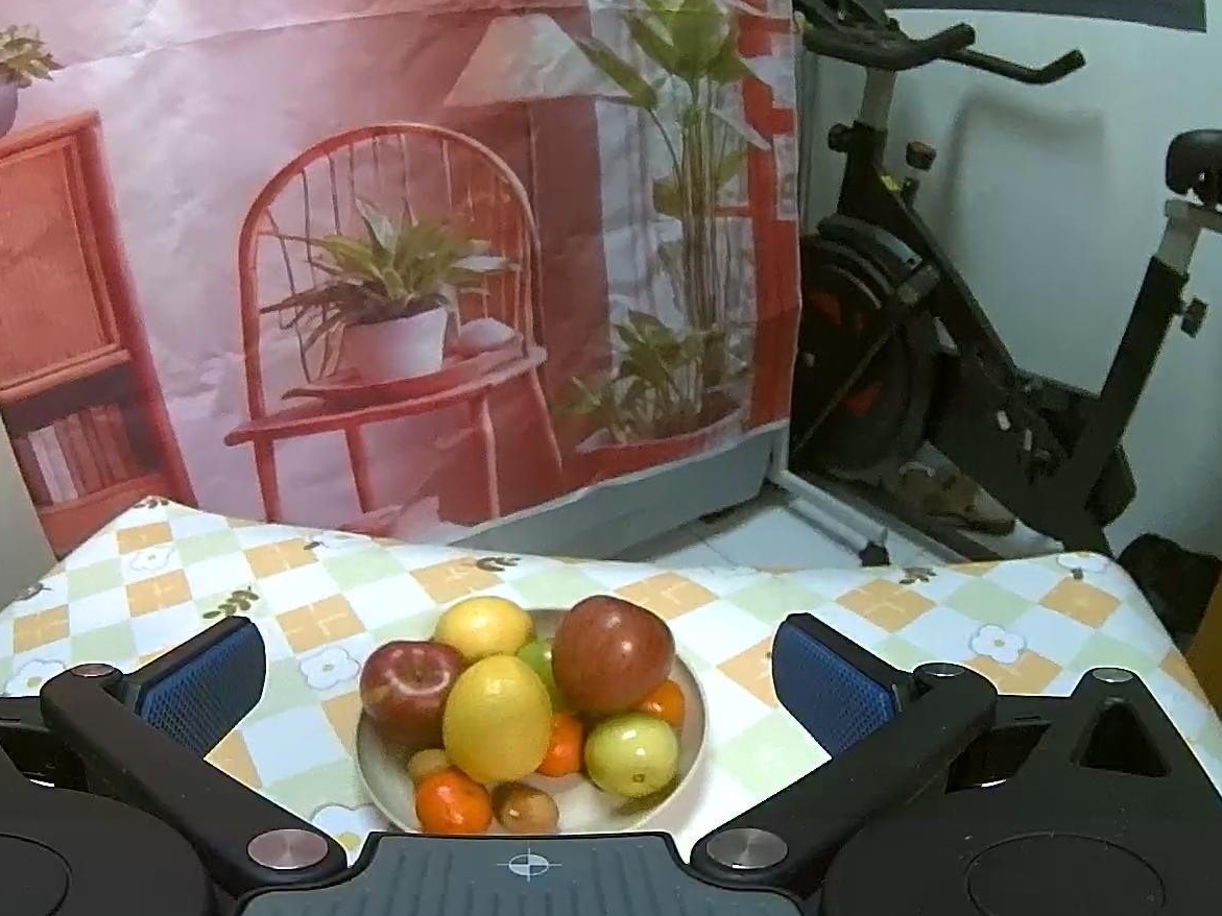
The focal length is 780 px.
How far is the red apple seen at (x=407, y=681) from me, looking through this camera?

Roughly 0.39 metres

For a two-finger grasp, how wide is the lemon seen at (x=500, y=719)?

Roughly 0.05 metres

Give the depth of the lemon seen at (x=500, y=719) relative to the camera.

Roughly 0.35 metres

